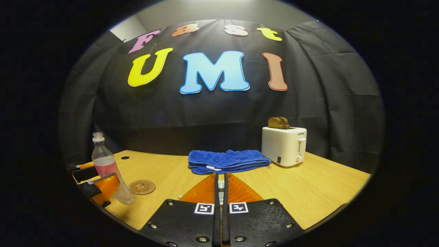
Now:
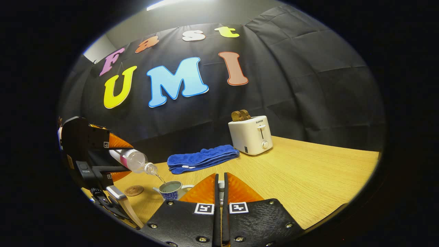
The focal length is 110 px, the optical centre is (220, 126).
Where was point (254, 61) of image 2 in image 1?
[295, 69]
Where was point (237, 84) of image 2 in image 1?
[277, 89]
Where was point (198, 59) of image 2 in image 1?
[241, 54]
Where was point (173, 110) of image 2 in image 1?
[206, 101]
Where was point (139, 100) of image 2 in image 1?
[170, 83]
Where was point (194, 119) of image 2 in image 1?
[228, 116]
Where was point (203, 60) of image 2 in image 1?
[247, 56]
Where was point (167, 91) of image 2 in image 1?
[204, 79]
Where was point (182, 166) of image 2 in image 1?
[207, 166]
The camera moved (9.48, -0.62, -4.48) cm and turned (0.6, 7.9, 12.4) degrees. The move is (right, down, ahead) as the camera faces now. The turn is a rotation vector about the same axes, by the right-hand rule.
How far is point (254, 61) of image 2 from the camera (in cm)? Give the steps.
In image 1: (295, 69)
Lens distortion: too large to triangulate
Depth by eye ≈ 68.7 cm
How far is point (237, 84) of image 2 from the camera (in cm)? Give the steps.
In image 1: (277, 89)
Lens distortion: too large to triangulate
Depth by eye ≈ 67.2 cm
